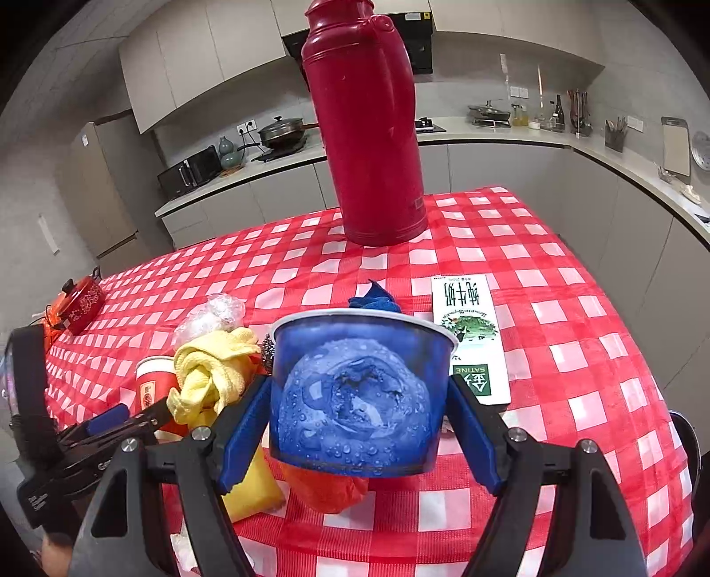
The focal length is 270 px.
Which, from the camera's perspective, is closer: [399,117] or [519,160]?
[399,117]

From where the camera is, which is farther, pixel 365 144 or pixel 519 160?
pixel 519 160

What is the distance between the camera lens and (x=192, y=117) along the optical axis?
1.572 meters

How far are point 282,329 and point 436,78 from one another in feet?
7.115

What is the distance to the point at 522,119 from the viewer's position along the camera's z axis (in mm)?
1385

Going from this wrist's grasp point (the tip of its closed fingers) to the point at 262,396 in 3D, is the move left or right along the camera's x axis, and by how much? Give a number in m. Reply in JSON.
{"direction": "left", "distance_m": 0.039}

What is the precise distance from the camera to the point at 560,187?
4.398 ft

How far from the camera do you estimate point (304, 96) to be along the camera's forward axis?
60.92 inches

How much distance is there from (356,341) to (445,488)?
0.139 meters

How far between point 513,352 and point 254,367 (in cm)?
22.9

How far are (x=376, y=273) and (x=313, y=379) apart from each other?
254 mm

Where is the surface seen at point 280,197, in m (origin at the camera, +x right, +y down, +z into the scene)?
(-0.488, -0.683, 1.583)

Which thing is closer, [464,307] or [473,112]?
[464,307]

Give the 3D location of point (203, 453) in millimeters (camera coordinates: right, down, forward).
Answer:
(-47, 45, 64)

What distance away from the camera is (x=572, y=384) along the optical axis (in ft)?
0.557

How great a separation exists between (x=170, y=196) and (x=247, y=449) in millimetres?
2388

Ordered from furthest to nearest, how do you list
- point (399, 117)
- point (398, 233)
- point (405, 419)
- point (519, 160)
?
point (519, 160), point (398, 233), point (399, 117), point (405, 419)

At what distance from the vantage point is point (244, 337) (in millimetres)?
254

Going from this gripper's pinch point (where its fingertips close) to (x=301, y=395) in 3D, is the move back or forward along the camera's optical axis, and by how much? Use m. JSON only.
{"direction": "back", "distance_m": 0.043}

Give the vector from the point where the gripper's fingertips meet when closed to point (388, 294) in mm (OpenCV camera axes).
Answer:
(31, -47, 145)

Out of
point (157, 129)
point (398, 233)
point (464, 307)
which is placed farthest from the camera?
point (157, 129)

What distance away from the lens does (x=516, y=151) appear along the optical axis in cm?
124.3

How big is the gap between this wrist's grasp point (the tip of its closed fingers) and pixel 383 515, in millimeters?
106

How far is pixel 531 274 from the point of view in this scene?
10.75 inches

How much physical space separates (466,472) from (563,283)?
238 millimetres

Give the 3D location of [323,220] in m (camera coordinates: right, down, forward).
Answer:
(-0.062, -0.155, 0.479)

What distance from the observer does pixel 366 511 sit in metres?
0.146
